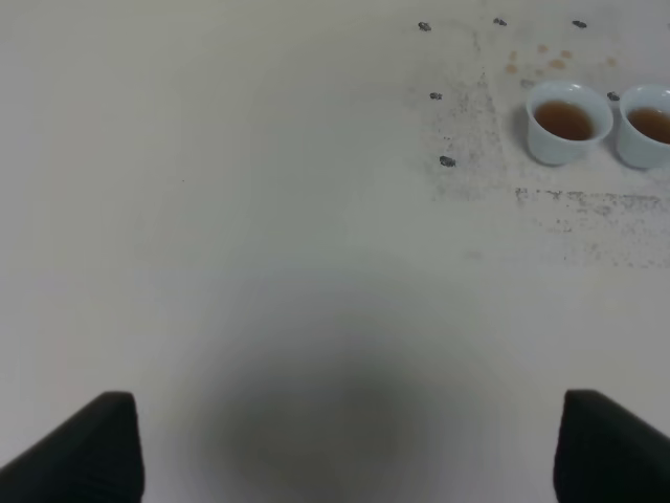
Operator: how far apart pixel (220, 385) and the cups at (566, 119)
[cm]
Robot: 31.9 cm.
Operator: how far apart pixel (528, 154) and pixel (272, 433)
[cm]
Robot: 28.3 cm.
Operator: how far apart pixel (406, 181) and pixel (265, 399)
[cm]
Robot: 18.9 cm.
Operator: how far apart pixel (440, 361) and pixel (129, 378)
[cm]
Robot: 17.7 cm.
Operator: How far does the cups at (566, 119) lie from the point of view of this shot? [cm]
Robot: 47.9 cm.
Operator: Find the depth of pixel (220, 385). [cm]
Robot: 35.4 cm.
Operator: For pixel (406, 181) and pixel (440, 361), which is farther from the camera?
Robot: Pixel (406, 181).
